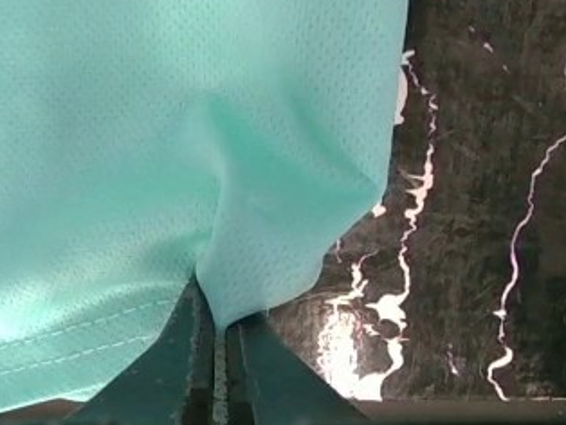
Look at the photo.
measured depth of pixel (267, 36): 13.4 cm
greater camera distance (pixel (273, 357), pixel (139, 220)): pixel (139, 220)
pixel (401, 265) depth from viewpoint: 18.3 cm
measured depth of the hem at (45, 373): 16.0 cm
pixel (375, 256) depth (from camera): 18.2 cm
pixel (45, 287) depth value: 15.3 cm
